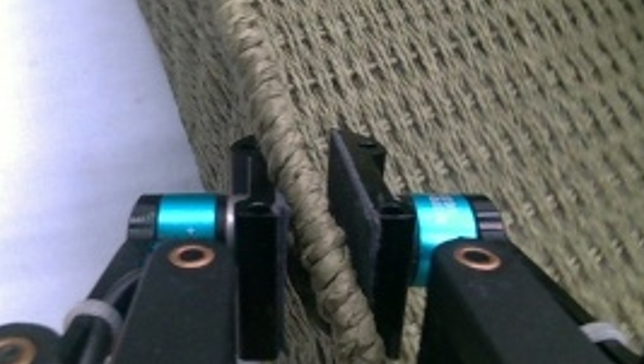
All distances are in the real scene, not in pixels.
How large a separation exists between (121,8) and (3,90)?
0.065m

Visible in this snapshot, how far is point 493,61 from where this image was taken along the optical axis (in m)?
0.259

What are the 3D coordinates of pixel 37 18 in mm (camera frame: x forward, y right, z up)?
(222, -130, 75)

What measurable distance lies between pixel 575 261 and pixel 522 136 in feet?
0.190

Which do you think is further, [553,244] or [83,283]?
[553,244]

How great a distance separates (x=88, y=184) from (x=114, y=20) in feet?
0.266

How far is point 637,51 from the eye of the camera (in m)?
0.276

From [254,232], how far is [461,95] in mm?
184

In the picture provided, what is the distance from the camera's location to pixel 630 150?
0.255 metres

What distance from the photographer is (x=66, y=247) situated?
19.2cm

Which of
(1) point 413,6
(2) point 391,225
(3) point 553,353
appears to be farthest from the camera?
(1) point 413,6

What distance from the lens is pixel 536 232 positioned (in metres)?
0.232

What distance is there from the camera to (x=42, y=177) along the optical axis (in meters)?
0.199

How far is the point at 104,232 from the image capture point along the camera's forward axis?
0.645ft

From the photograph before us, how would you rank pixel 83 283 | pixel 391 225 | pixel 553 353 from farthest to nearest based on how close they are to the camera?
pixel 83 283 → pixel 391 225 → pixel 553 353

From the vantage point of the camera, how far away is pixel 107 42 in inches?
8.89

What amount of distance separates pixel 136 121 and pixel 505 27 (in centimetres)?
18.3

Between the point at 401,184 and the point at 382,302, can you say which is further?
the point at 401,184

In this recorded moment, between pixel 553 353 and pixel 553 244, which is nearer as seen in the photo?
pixel 553 353

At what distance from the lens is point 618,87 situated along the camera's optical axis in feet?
0.875

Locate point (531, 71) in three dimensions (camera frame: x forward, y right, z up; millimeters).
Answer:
(261, 98, 53)

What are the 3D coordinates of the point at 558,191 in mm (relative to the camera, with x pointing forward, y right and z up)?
(241, 101, -4)

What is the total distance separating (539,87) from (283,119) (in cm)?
19.5
